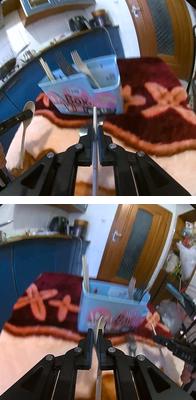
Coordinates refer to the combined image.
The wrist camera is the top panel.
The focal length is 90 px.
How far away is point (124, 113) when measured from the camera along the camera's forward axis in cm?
18.8

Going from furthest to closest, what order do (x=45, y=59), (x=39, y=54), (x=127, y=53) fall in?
1. (x=127, y=53)
2. (x=45, y=59)
3. (x=39, y=54)

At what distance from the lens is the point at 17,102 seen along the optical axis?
0.542 metres

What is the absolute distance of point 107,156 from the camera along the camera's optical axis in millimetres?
68

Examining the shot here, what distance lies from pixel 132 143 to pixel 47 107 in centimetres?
31.8

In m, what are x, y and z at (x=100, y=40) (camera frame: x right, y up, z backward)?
(0.037, 0.707, -0.982)

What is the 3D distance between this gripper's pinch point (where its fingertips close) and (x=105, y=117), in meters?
0.074

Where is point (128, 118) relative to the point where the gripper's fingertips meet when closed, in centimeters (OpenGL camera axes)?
(6.5, 0.6, -4.8)

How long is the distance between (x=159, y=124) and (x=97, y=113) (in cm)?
13.6

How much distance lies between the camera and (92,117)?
207 millimetres

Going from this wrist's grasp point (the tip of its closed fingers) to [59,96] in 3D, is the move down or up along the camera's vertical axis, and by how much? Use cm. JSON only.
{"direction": "up", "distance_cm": 5.0}

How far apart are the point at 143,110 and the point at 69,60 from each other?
0.806m

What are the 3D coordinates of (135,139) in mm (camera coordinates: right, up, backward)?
(66, -70, -140)

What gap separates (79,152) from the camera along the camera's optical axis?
70 mm

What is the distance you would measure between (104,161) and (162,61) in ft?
1.378

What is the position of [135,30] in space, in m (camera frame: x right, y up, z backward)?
(0.542, 0.972, -0.988)

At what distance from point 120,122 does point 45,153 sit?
0.189 metres

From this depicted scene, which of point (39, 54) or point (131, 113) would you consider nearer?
point (131, 113)

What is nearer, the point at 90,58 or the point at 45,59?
the point at 45,59

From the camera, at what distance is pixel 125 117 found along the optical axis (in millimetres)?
180

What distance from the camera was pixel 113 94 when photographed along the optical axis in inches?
6.47

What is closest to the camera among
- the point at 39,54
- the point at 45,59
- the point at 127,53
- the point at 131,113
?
the point at 131,113

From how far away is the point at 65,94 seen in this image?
0.614 ft

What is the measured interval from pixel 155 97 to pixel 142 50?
123.7 centimetres

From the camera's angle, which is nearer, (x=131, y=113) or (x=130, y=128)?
(x=130, y=128)

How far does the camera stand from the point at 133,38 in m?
1.117

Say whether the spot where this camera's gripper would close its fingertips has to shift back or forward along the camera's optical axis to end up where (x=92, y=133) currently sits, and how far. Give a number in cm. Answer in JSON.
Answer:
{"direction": "back", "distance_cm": 2.4}
